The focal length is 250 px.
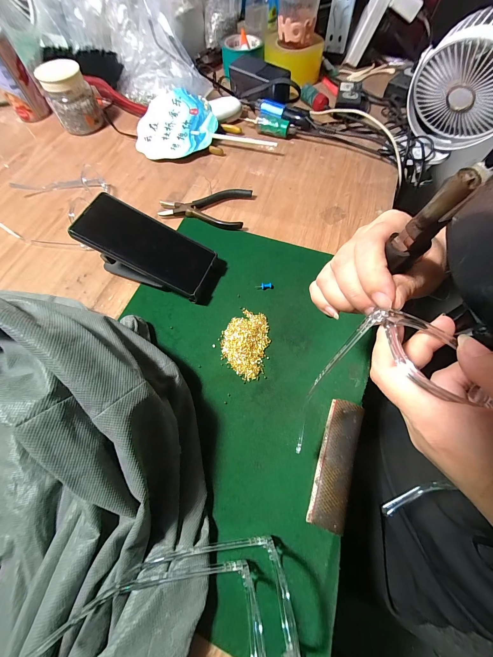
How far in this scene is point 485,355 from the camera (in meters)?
0.129

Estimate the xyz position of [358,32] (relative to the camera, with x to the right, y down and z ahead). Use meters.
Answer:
(0.238, -0.631, 0.528)

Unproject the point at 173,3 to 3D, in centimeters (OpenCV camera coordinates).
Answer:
(-14.7, -65.7, 50.1)

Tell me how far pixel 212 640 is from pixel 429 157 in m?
0.686

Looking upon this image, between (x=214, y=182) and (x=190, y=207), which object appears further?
(x=214, y=182)

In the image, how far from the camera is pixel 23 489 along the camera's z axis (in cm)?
22.9

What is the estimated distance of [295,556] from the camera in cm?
22.3

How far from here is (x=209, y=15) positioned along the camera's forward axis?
1.841 ft

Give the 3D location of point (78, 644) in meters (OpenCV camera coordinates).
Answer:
(-0.121, 0.227, 0.178)

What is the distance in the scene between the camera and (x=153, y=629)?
18.5 centimetres

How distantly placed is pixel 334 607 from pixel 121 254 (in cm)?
40.2

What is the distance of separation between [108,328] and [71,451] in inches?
4.22

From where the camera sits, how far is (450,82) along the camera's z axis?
0.360 m

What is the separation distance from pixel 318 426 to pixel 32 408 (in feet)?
0.814

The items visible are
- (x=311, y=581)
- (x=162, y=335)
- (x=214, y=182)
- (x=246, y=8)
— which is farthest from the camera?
(x=246, y=8)

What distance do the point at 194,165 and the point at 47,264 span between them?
293 millimetres

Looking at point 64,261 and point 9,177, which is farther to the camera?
point 9,177

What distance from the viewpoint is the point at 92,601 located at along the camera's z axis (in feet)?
0.590

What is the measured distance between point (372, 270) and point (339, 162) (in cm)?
41.4

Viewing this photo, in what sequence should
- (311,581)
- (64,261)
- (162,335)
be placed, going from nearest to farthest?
(311,581) < (162,335) < (64,261)

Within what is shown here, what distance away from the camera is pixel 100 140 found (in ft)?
1.628

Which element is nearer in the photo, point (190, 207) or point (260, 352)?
point (260, 352)

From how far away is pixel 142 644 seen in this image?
17.9 cm
